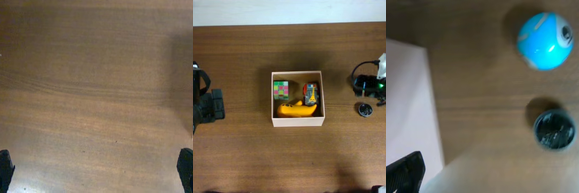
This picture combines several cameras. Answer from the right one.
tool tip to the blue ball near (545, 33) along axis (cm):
11
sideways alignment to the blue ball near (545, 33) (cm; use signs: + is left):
-4
